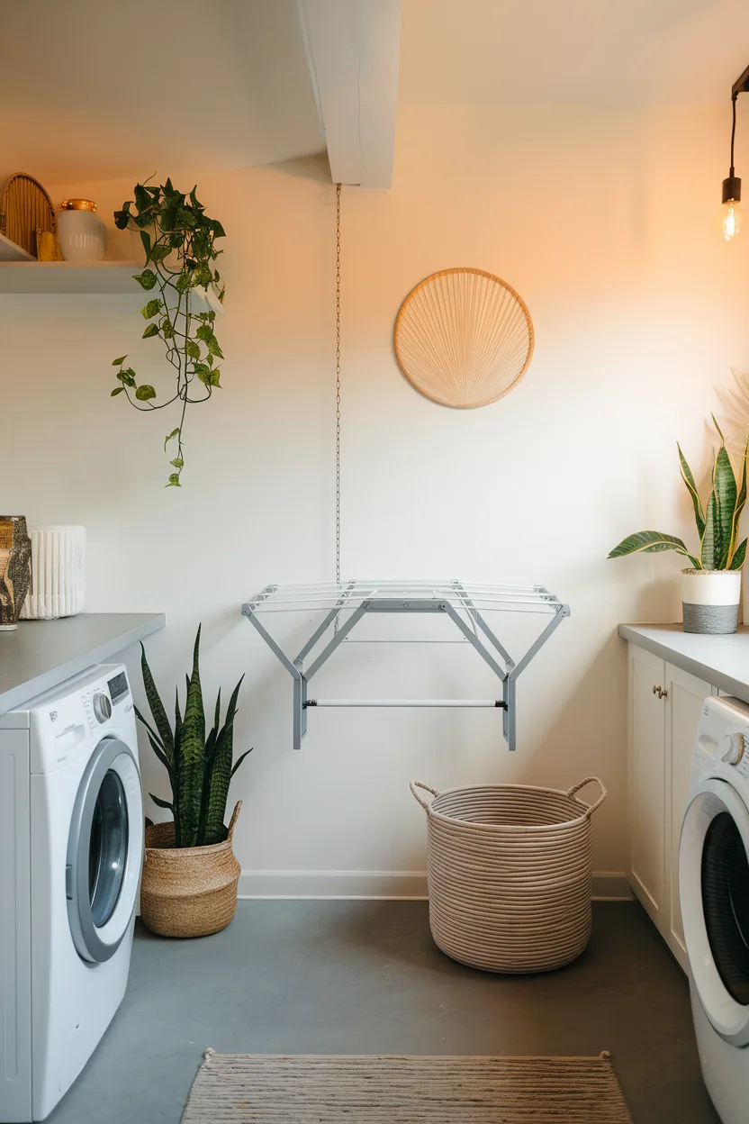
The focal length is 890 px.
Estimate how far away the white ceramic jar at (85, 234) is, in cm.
246.3
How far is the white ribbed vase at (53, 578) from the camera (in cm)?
252.9
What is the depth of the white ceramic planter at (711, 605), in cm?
246.3
